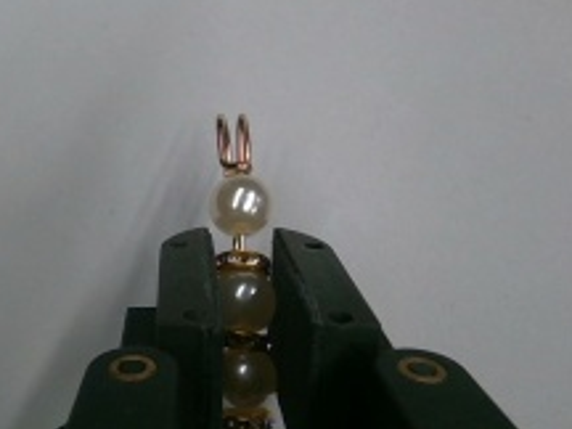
- How far off is the pearl pin at (244, 308) from the surface at (213, 154)? I need it in millimeters.
- 64 millimeters
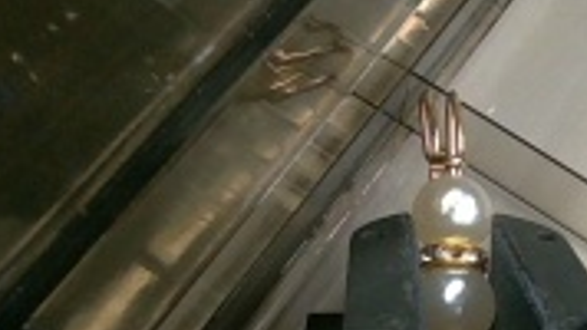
- How far off is the surface at (473, 127) from the surface at (407, 318)? I need it in millimeters.
- 80 millimeters
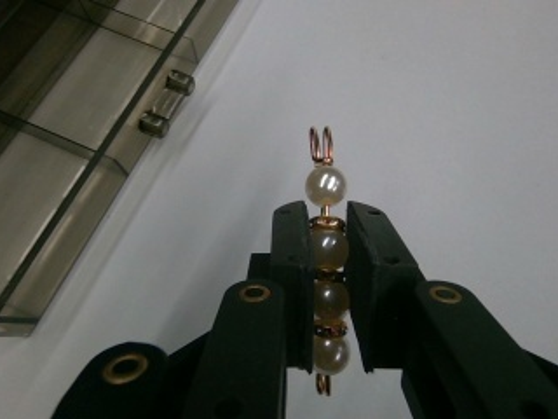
- How far off is the surface at (332, 194) from the surface at (271, 58)? I need it in millimeters.
- 141 millimeters
